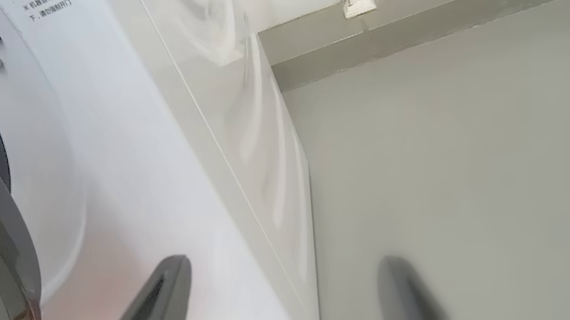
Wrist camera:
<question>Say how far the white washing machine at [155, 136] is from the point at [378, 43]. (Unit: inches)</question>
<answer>33.9 inches</answer>
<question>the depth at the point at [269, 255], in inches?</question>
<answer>18.4 inches</answer>
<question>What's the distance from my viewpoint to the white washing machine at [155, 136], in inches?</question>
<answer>13.7 inches</answer>
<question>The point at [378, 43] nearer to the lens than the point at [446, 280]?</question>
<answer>No</answer>
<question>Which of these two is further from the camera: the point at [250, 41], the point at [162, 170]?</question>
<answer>The point at [250, 41]</answer>
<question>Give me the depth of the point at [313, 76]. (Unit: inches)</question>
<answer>45.3 inches</answer>
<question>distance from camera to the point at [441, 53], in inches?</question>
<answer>41.6 inches</answer>
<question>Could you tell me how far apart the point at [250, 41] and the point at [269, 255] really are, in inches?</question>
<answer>13.1 inches</answer>
